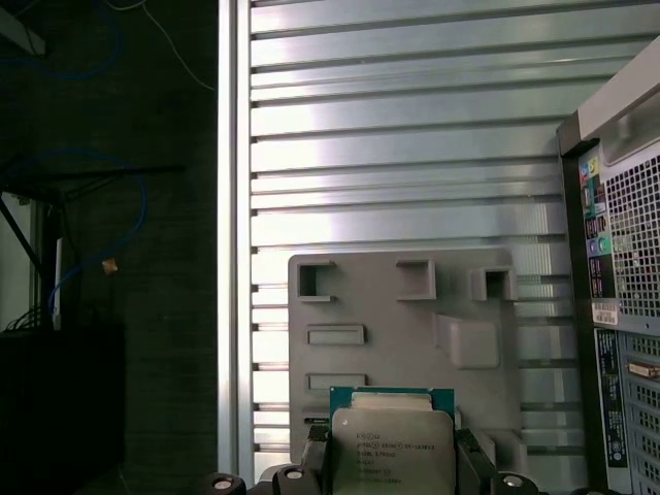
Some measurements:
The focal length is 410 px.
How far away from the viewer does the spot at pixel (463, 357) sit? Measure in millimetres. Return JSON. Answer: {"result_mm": 254}
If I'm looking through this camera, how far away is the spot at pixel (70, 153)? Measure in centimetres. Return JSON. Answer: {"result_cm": 145.3}
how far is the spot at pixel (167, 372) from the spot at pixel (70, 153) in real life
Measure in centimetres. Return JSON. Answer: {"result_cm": 85.8}
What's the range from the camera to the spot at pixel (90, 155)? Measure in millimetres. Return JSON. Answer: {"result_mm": 1445}
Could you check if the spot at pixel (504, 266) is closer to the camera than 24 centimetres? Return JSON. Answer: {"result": false}
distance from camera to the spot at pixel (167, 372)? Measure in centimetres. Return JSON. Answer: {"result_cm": 136.5}
